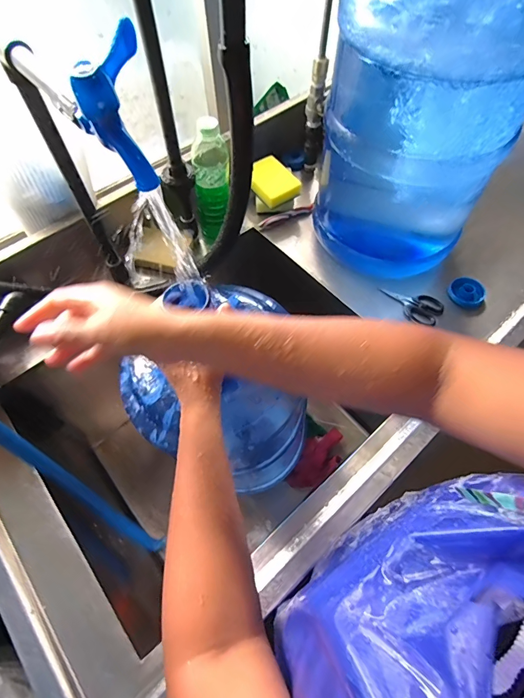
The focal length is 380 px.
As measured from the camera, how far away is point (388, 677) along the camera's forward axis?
0.176 metres

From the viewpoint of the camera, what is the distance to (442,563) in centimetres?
20.8

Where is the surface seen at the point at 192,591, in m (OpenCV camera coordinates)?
(-0.054, 0.190, 0.297)

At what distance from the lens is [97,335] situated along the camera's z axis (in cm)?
29.0

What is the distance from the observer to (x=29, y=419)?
630 millimetres

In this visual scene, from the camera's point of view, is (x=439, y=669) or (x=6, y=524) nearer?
(x=439, y=669)

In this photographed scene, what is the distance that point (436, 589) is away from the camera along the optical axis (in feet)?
0.658

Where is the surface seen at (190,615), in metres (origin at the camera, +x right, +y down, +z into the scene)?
(-0.054, 0.202, 0.287)

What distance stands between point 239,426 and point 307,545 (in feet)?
0.943

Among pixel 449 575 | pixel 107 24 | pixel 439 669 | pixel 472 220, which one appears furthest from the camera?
pixel 472 220

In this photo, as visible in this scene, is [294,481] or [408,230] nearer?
[408,230]

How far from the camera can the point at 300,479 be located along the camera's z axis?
2.630ft

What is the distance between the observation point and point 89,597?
0.443m

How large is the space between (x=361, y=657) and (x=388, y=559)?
0.163 ft

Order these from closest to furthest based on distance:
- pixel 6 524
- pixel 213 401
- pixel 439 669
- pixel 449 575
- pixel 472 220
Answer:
pixel 439 669 < pixel 449 575 < pixel 213 401 < pixel 6 524 < pixel 472 220

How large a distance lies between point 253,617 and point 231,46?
46.1cm

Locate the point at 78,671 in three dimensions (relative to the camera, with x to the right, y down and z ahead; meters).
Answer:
(-0.199, 0.350, 0.412)

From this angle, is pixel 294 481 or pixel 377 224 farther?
pixel 294 481

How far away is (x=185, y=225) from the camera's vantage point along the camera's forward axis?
0.669m

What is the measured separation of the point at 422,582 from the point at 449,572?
0.051 ft

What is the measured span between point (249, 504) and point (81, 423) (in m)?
0.420

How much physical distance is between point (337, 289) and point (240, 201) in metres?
0.271

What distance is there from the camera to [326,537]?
0.471 meters
